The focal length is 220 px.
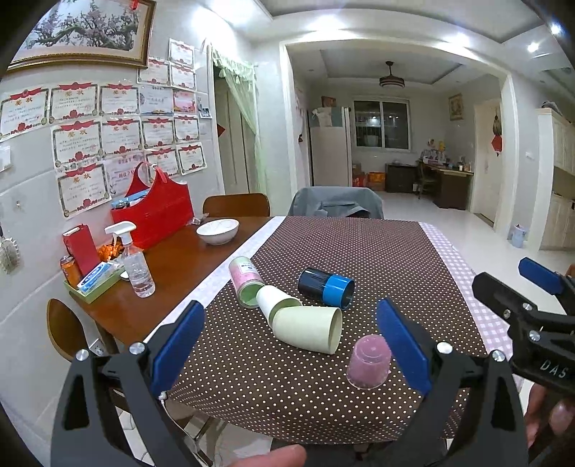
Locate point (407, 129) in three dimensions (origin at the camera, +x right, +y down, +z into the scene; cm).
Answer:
(271.2, -254.4, 408.1)

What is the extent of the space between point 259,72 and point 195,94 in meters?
1.32

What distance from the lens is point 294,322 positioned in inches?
12.75

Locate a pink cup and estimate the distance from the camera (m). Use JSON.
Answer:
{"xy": [369, 362], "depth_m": 0.241}

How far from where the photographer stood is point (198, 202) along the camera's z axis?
1486 mm

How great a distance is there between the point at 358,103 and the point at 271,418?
17.708 ft

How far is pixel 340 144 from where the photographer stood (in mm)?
3653

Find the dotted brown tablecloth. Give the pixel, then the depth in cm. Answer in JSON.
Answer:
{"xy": [359, 259], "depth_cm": 61.8}

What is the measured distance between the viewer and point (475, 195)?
2.83 metres

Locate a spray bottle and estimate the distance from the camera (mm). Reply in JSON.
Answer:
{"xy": [134, 262], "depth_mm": 480}

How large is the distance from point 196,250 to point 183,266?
12.4 cm

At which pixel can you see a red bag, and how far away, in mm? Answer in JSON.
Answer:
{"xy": [152, 212], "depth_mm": 843}

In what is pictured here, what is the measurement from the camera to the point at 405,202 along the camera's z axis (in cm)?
362.6

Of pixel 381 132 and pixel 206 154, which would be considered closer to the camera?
pixel 206 154

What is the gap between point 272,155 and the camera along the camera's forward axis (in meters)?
2.49

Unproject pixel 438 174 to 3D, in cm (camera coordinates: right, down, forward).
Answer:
(278.9, -123.8, 330.4)

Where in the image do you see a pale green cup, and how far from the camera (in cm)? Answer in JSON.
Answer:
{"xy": [308, 329], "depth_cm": 30.7}

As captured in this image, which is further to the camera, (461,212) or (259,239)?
(461,212)

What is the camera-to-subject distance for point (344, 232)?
804 millimetres

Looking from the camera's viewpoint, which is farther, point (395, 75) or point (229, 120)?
point (395, 75)

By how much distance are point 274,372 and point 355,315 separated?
19.8 cm

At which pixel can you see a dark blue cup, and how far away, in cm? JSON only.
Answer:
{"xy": [326, 287], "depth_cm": 42.1}

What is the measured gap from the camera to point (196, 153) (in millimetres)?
1385
